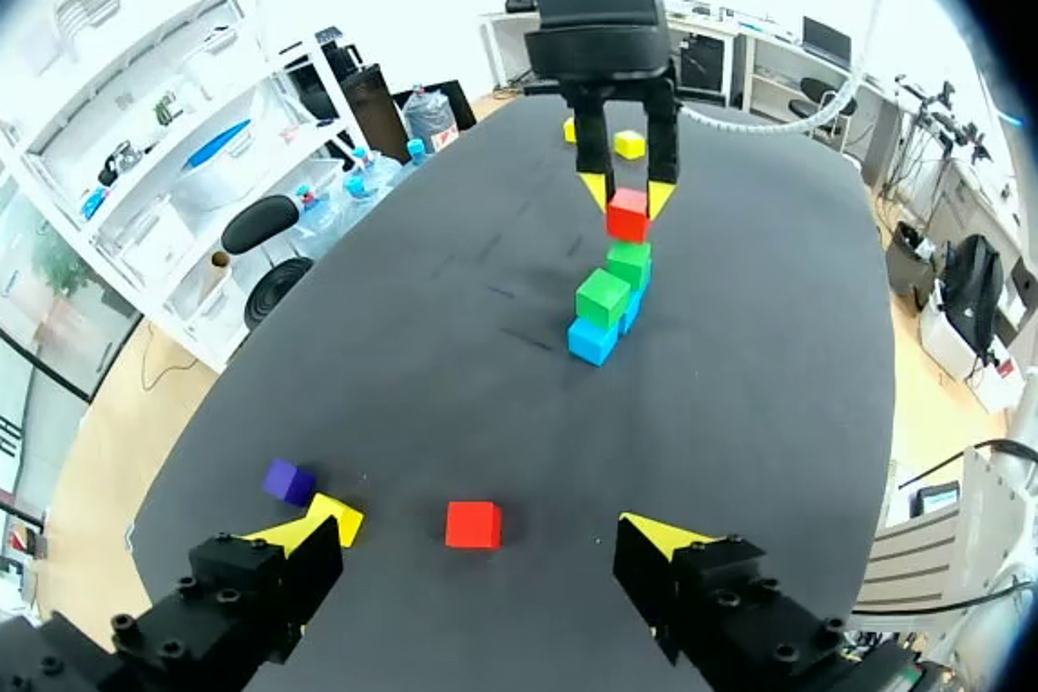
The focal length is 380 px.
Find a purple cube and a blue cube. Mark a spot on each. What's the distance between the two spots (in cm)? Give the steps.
Purple cube: at (287, 480), depth ≈ 27.8 cm
Blue cube: at (593, 343), depth ≈ 27.7 cm
Difference in the image plane ≈ 26.7 cm
Depth difference = 27.8 − 27.7 = 0.1 cm
Total distance = √(difference in the image plane² + depth difference²) = √(26.7² + 0.1²) = 26.7 cm
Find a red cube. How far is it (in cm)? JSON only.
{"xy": [471, 520], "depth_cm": 23.3}
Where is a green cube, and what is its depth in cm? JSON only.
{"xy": [600, 297], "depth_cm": 25.7}
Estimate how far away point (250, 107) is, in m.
1.23
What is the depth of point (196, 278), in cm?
131.6
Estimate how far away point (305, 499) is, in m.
0.29
